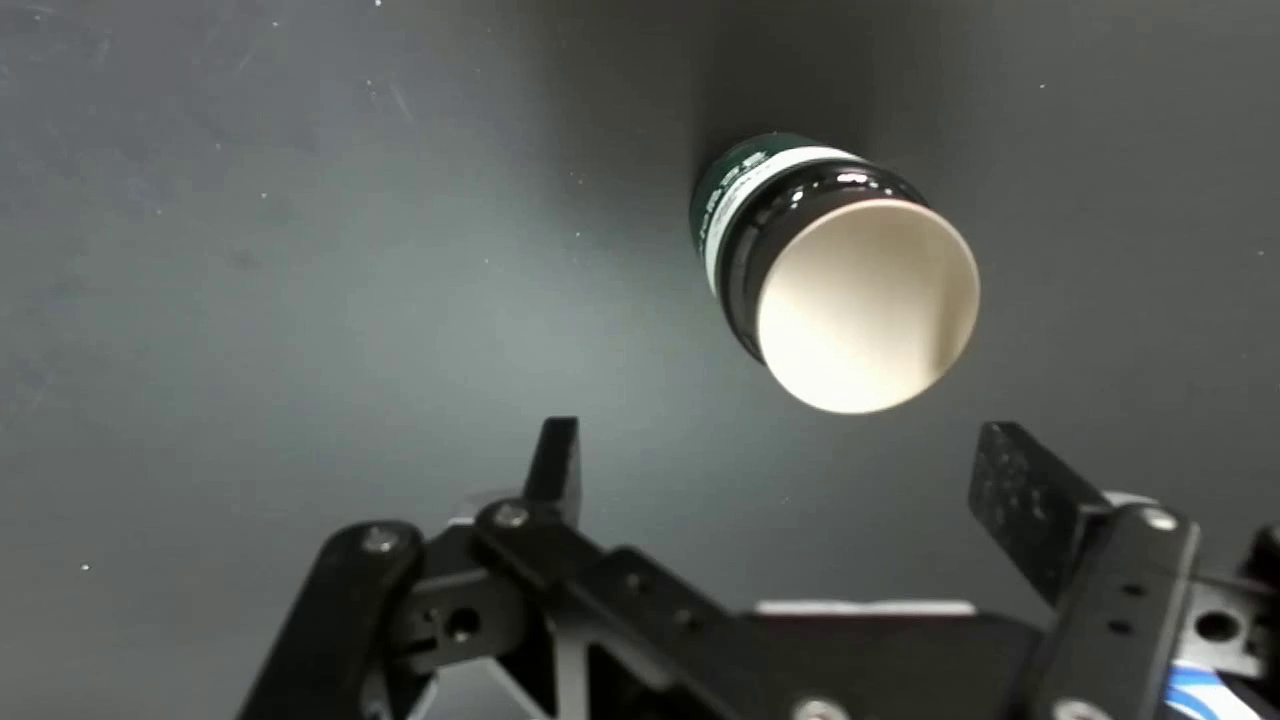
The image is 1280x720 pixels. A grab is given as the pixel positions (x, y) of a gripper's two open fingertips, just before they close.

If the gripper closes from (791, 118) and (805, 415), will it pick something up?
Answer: Yes

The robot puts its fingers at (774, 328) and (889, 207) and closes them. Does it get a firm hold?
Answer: No

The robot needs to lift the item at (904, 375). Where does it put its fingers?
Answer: [[723, 371], [949, 155]]

